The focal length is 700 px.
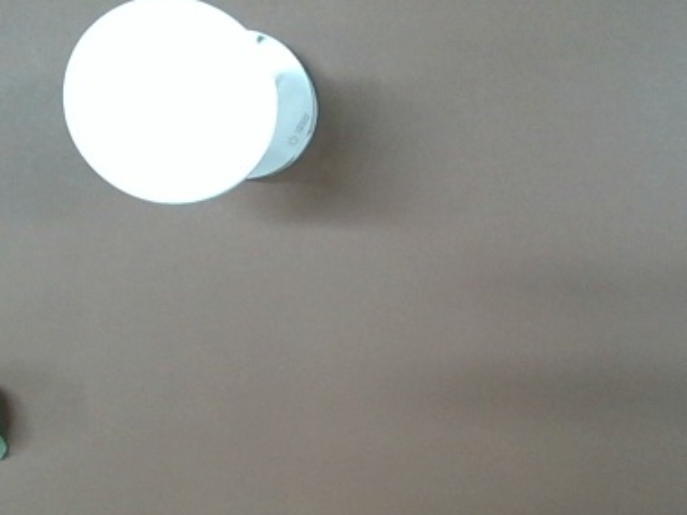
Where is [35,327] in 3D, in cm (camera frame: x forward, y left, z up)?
(65.7, 28.8, -6.7)

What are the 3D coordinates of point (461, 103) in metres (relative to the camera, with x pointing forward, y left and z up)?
(0.611, -0.101, 0.130)

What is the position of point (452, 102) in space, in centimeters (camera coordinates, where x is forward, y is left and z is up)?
(61.1, -9.4, 13.1)

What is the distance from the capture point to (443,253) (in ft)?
2.055

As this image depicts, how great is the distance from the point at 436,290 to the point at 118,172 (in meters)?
0.323

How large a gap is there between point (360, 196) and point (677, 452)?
382mm

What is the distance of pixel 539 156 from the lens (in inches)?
24.10

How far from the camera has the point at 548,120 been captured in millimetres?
608

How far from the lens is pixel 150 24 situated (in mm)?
399

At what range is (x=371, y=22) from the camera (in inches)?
23.90

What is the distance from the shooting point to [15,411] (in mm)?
668

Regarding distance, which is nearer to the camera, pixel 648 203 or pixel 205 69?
pixel 205 69

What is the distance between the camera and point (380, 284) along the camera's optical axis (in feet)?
2.077

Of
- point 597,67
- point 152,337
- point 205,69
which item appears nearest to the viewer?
point 205,69

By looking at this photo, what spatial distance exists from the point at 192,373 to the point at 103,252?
0.136 m

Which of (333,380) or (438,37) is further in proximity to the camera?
(333,380)

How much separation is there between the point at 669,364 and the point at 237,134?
454mm

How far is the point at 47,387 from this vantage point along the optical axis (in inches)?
26.11

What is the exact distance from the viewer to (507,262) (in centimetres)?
62.5

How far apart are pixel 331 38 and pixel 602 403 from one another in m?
0.406

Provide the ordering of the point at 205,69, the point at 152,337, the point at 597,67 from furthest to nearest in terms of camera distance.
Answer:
the point at 152,337 > the point at 597,67 > the point at 205,69

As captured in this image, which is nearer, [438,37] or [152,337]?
[438,37]

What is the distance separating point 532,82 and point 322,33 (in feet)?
0.596
